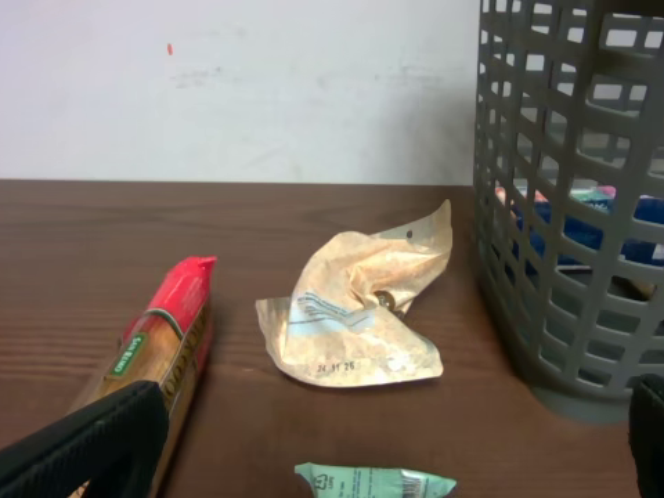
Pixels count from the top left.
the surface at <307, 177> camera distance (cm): 63.0
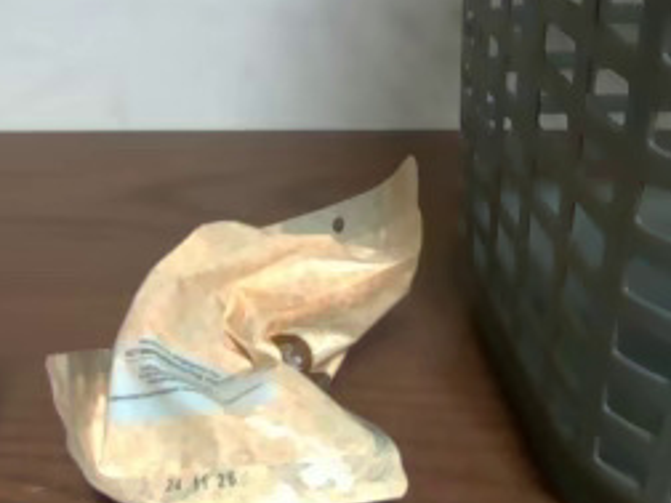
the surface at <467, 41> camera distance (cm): 39.1
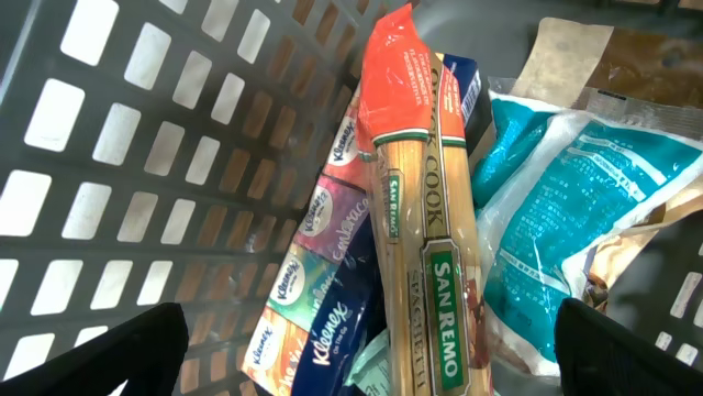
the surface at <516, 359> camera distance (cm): 19.4
